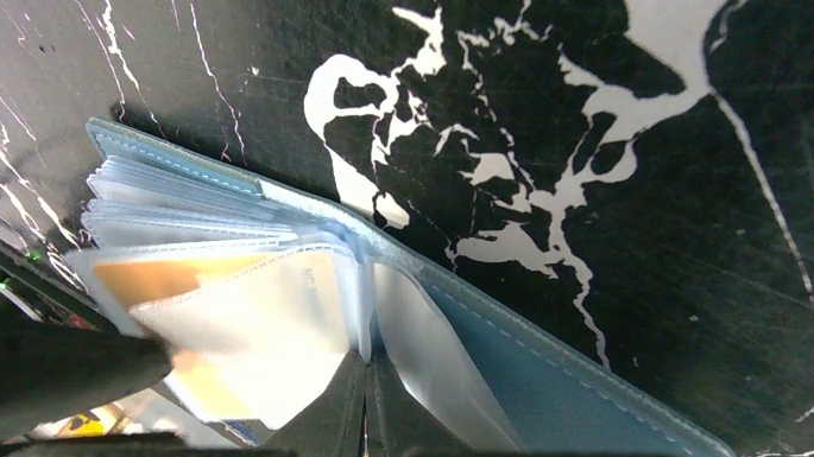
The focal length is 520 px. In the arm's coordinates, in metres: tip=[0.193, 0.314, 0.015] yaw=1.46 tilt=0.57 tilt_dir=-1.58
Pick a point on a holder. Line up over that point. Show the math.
Holder: at (580, 402)
Where the gripper would land: (372, 347)
Error right in the picture: about 0.053 m
Error up in the picture: about 0.033 m (as if seen from straight overhead; perspective puts the point's pixel below the landing spot)
Picture right, in the arm's axes = (cos(yaw), sin(yaw)) = (cos(1.46), sin(1.46)) = (0.111, 0.994)
Picture up, in the arm's axes = (-sin(yaw), cos(yaw)) = (-0.994, 0.111)
Move = error right * picture right + error up * picture up = 0.053 * (0.111, 0.994) + 0.033 * (-0.994, 0.111) = (-0.027, 0.056) m
Target = tip + move = (0.193, 0.314) + (-0.027, 0.056) = (0.166, 0.370) m
Distance to move = sqrt((-0.027)^2 + 0.056^2) = 0.062 m
Already lined up (within 0.02 m)? 0.062 >= 0.02, so no
